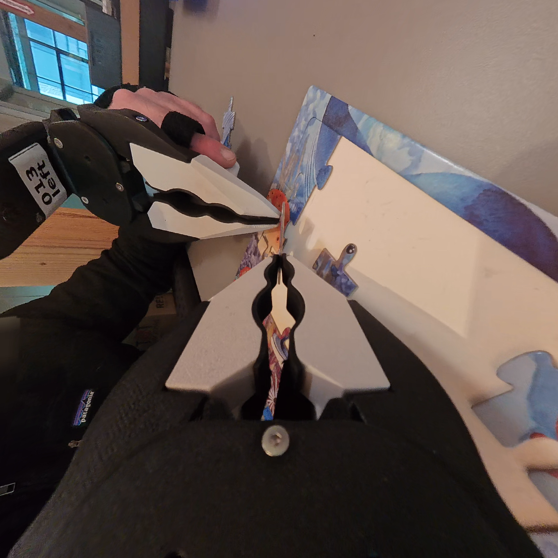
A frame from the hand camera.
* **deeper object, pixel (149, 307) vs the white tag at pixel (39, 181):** pixel (149, 307)
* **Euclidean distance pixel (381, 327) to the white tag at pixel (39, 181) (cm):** 21.6
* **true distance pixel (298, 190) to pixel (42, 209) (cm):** 17.1
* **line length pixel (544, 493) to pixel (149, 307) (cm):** 303.4
